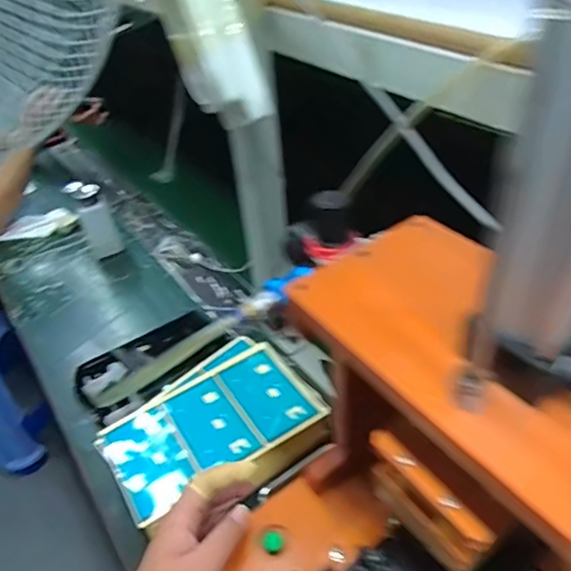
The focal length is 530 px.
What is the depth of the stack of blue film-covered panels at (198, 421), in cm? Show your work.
Endpoints: (130, 515), (313, 388)
Real size: about 26.2 cm
Apparent size = sqrt((313 - 130)^2 + (515 - 388)^2) = 223 px
Distance from the camera = focal length * real size / apparent size = 530 * 26.2 / 223 = 62.3 cm
